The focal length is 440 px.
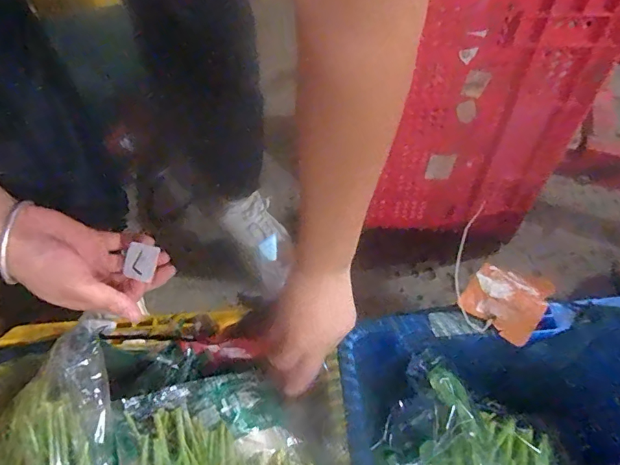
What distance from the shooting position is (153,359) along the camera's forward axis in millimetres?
468

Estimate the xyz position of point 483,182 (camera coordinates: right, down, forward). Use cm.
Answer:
(28.6, -8.2, 72.7)

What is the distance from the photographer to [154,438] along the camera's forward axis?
0.39 metres

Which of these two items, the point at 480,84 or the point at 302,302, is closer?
the point at 302,302

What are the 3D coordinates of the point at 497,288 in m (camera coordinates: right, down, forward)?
(0.208, 0.062, 0.490)

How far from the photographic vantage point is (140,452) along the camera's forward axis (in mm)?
389

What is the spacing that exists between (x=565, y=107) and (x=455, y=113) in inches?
5.65

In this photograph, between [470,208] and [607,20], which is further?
[470,208]

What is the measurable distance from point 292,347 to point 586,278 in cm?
70.3

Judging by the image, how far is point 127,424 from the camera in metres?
0.40

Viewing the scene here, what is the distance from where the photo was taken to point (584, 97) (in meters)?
0.58

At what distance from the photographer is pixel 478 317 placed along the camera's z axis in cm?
47.9

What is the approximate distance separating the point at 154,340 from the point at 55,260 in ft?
0.56

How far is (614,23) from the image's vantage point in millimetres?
476

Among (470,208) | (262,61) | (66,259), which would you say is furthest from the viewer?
(470,208)

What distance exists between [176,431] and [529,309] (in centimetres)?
37.5

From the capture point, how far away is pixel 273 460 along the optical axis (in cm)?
41.5

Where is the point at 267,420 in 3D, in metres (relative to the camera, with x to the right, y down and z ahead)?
(-0.043, 0.187, 0.439)

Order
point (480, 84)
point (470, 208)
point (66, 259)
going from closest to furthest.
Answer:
point (66, 259) < point (480, 84) < point (470, 208)

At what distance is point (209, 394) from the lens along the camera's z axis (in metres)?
0.45

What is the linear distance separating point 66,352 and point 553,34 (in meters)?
0.62

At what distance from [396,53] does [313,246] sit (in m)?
0.18
